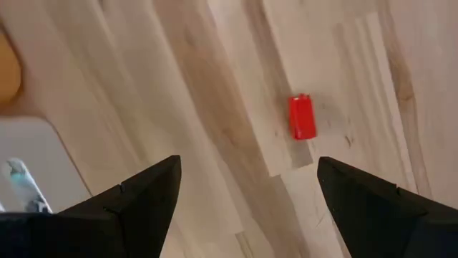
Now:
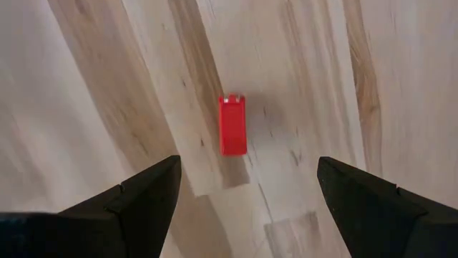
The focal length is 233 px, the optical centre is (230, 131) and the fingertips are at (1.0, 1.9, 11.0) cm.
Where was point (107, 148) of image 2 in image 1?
[204, 144]
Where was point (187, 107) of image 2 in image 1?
[264, 106]
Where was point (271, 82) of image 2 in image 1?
[328, 85]
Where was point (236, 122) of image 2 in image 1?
[307, 113]
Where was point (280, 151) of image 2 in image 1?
[336, 136]
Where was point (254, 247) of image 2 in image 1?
[317, 219]
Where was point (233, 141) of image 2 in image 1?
[303, 129]
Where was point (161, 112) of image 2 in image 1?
[245, 112]
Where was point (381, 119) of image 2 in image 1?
[415, 107]
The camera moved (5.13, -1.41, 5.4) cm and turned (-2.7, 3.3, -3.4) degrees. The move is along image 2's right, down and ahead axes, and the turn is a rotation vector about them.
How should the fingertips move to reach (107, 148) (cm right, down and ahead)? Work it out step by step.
Same point in image 1: (204, 144)
Lens distortion: small
With the camera's turn undone = (204, 144) rotated by (2.7, -3.3, 3.4) degrees = (190, 131)
Shift in x = 190 - 107 = 83 px
Pixels from centre = 190 - 230 = -40 px
Depth = (focal length * move right - pixels from centre * move ahead) / shift = (233 * 5.13 - (-40) * 5.4) / 83 = (1195.29 - (-216)) / 83 = 1411.29 / 83 = 17.0 cm
Right of the camera = (x - centre x) * depth / focal length = (107 - 230) * 17.0 / 233 = -9.0 cm
Down from the camera = (y - centre y) * depth / focal length = (148 - 131) * 17.0 / 233 = 1.2 cm
Offset = (right, down, depth) - fingertips = (-9.0, 1.2, 17.0) - (1.0, 1.9, 11.0) = (-10.0, -0.7, 6.0) cm
Between the fingers? no
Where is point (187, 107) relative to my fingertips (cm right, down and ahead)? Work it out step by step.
Same point in image 1: (264, 106)
Lens distortion: small
With the camera's turn undone = (264, 106) rotated by (2.7, -3.3, 3.4) degrees = (252, 97)
Shift in x = 252 - 187 = 65 px
Pixels from centre = 252 - 230 = 22 px
Depth = (focal length * move right - pixels from centre * move ahead) / shift = (233 * 5.13 - 22 * 5.4) / 65 = (1195.29 - 118.8) / 65 = 1076.49 / 65 = 16.6 cm
Right of the camera = (x - centre x) * depth / focal length = (187 - 230) * 16.6 / 233 = -3.1 cm
Down from the camera = (y - centre y) * depth / focal length = (107 - 131) * 16.6 / 233 = -1.7 cm
Offset = (right, down, depth) - fingertips = (-3.1, -1.7, 16.6) - (1.0, 1.9, 11.0) = (-4.1, -3.6, 5.6) cm
Between the fingers? no
